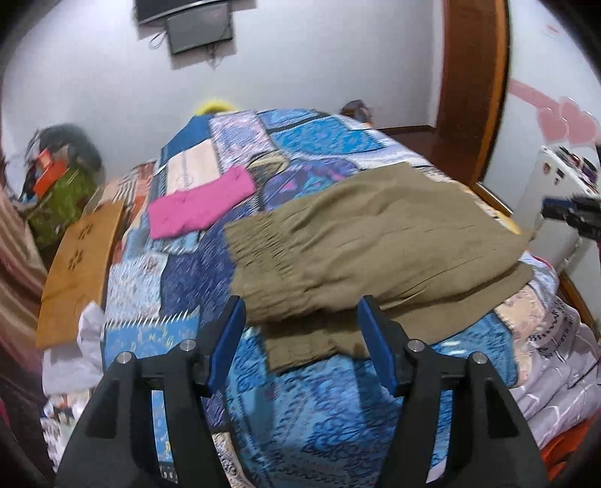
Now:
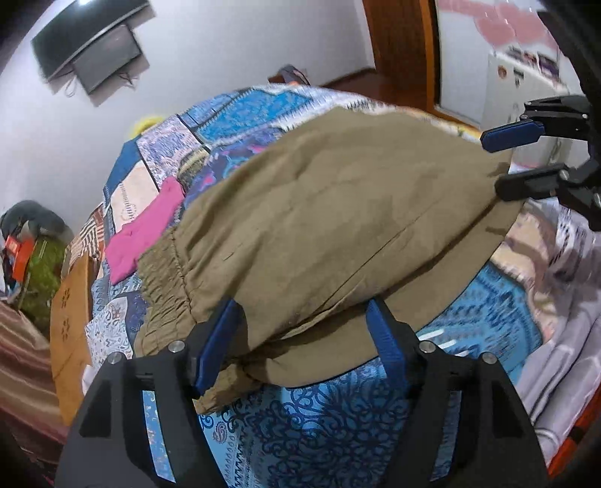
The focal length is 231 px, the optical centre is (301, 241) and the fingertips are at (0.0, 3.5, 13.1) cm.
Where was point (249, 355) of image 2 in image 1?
[335, 325]
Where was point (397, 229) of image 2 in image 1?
[446, 267]
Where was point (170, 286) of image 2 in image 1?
[267, 256]
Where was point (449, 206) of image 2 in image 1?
[480, 265]
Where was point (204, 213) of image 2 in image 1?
[308, 211]
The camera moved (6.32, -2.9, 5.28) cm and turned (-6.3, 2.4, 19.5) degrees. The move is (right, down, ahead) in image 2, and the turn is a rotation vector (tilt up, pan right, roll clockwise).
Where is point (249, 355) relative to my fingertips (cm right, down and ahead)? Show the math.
In image 1: (335, 325)
Lens distortion: too large to triangulate
Depth by eye: about 12.1 cm
Right of the camera: about -3.0 cm
Down from the camera: about 6.6 cm
From the fingertips = (right, down, depth) - fingertips = (-3.0, 6.6, 12.1) - (0.0, 3.5, 13.1) = (-3.0, 3.1, -1.0) cm
Is that point where the fingertips would close? no
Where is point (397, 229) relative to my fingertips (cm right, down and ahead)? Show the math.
In image 1: (446, 267)
Lens distortion: too large to triangulate
Depth by eye: about 12.6 cm
Right of the camera: about 5.6 cm
Down from the camera: about -0.7 cm
From the fingertips = (right, down, depth) - fingertips = (5.6, -0.7, 12.6) - (0.0, 3.5, 13.1) = (5.6, -4.2, -0.5) cm
Is that point where the fingertips would close? no
